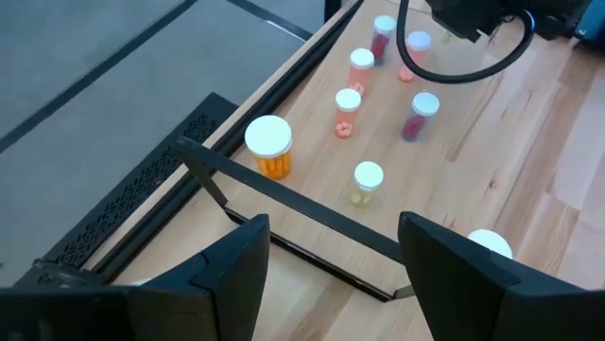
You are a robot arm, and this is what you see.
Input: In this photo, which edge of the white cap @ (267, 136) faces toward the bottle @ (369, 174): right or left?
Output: Right.
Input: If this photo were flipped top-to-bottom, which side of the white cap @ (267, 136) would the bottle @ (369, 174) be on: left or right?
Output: Right.
